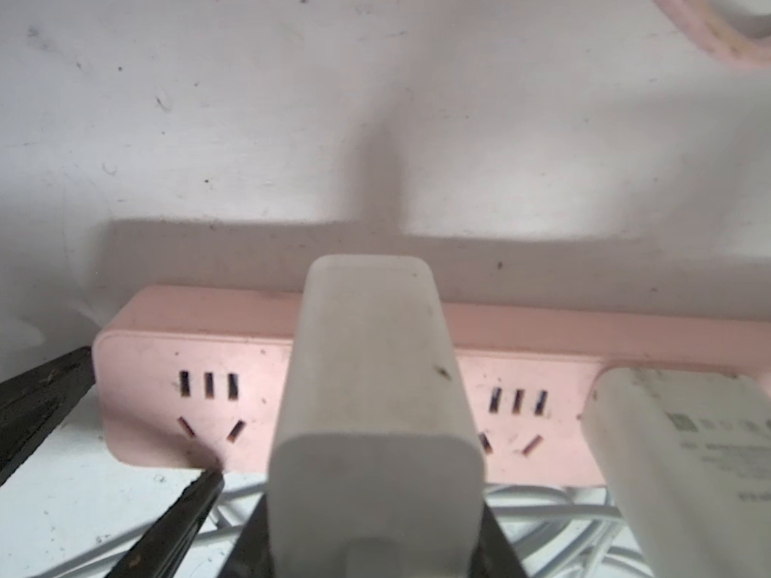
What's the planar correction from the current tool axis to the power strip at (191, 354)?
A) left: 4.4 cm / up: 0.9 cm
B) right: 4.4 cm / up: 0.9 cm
A)
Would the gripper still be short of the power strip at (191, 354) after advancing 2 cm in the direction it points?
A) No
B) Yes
B)
